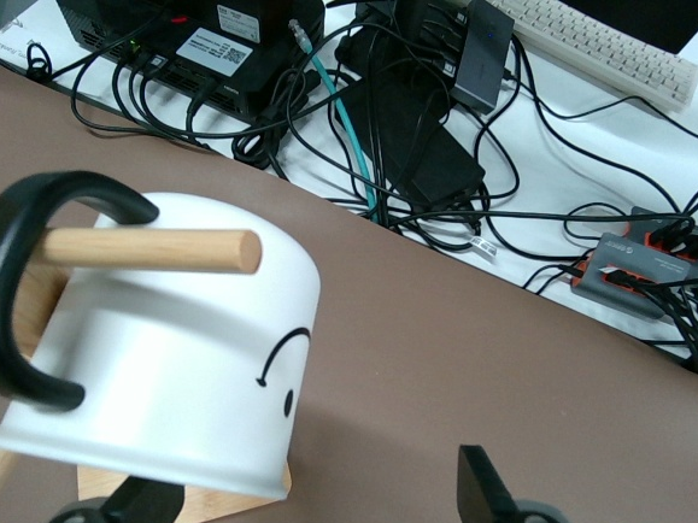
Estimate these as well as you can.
Lateral shift needed to align the end effector with the cup at (165, 351) (cm)? Use a full sentence.
The lateral shift required before the jaws line up with the cup at (165, 351) is 4.0 cm to the left.

